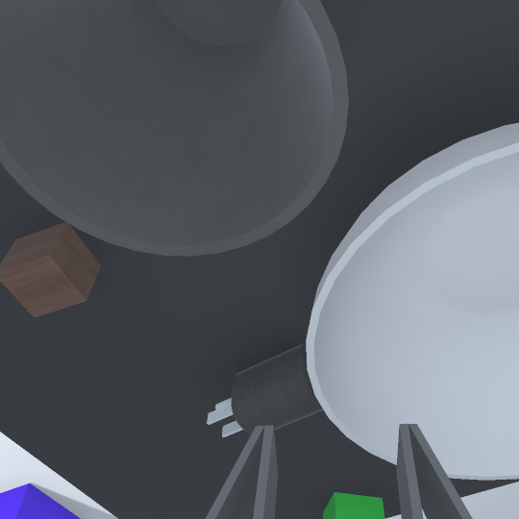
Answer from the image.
Would the gripper still be short of the spot at pixel (x=491, y=313) after advancing 9 inches in the direction it points?
A: No
B: Yes
Answer:
A
For alignment with the bowl at (x=506, y=302), is a rightward move of the end effector required?
A: Yes
B: No
Answer:
A
Compute the lateral displacement of the plug at (x=269, y=394) from the center of the fingertips.
A: left: 1.1 inches
B: right: 1.1 inches
Answer:
A
What's the sideways correction so the jaws line up with the spot at pixel (x=411, y=215)?
A: right: 1.3 inches
B: left: 1.3 inches
Answer:
A
Estimate how far from the lens the plug at (x=269, y=394) is.
A: 11.2 inches
B: 20.7 inches
Answer:
A
Robot self-check: advance 10 inches in gripper direction; still short of the spot at pixel (x=31, y=407)?
A: Yes
B: No
Answer:
B
